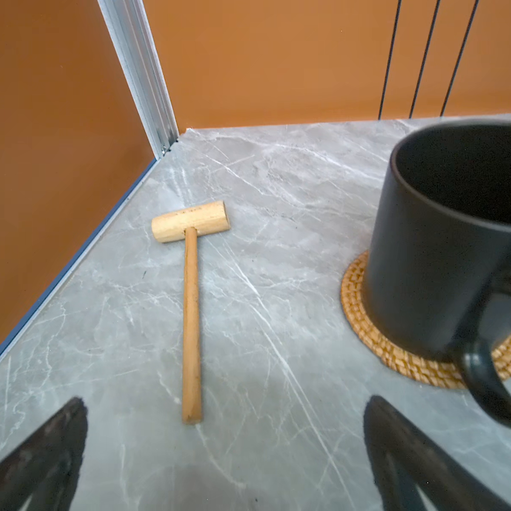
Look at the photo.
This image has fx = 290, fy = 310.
- Give the vertical distance between the gripper's pointing direction and the black mug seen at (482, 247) in the hand-mounted camera view. Report lengths in cm. Number only. Use signs: + is down.
= -4.0
- left/right distance from the fingertips to the black mug
Report lengths in cm. Number only. Count right as positive.
= 9.9
- Can you confirm the jaws are lined up with the rattan coaster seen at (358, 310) to within 4 centimetres? (yes/no)
= no
- Range to the mallet (cm)? Number only.
= 21.3
